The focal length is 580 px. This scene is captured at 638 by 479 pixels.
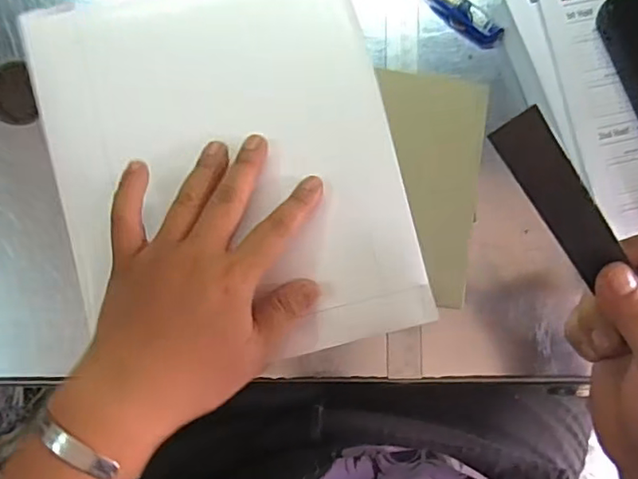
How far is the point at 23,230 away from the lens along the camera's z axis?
0.378 m

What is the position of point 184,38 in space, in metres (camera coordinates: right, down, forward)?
(-0.088, -0.129, 0.409)

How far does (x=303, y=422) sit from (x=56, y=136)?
0.892ft

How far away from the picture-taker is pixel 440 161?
39.8cm

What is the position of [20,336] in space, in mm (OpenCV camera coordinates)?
(-189, 64, 365)

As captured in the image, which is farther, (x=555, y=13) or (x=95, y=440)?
(x=555, y=13)

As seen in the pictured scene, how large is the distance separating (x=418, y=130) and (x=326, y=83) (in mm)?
69

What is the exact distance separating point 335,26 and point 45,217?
0.229m

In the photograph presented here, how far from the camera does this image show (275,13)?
1.366ft

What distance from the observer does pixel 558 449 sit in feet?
1.611

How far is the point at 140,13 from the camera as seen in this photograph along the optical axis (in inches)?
16.19

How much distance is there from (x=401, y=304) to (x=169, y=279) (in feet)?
0.489

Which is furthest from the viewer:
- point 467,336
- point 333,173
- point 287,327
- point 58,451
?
point 467,336

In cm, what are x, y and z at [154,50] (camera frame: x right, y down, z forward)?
(-10.8, -12.0, 40.5)

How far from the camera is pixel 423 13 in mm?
418

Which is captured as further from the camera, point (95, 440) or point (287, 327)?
point (287, 327)

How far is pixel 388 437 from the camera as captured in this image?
45.0 centimetres

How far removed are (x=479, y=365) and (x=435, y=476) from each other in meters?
0.166

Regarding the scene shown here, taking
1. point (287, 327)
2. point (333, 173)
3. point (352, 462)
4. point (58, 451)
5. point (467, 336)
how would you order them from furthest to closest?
point (467, 336) → point (333, 173) → point (287, 327) → point (352, 462) → point (58, 451)

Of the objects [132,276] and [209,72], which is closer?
[132,276]

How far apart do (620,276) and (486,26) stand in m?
0.210

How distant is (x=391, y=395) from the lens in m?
0.497

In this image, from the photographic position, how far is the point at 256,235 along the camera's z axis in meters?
0.351
